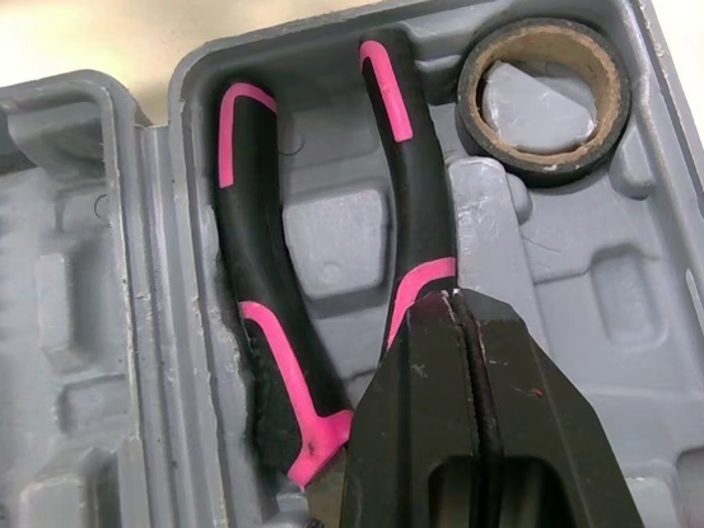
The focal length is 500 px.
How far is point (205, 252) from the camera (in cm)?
11.6
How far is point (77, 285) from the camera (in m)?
0.125
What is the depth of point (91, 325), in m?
0.122
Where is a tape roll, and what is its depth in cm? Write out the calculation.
Pixel: (569, 43)
Edge pixels: (479, 42), (612, 148)
Size in the image = √((612 - 479)² + (148 - 42)²) = 170 px
Physical size ≈ 4.1 cm
Depth = focal length · physical size / size in the image = 500 · 4.1 / 170 = 12.1 cm
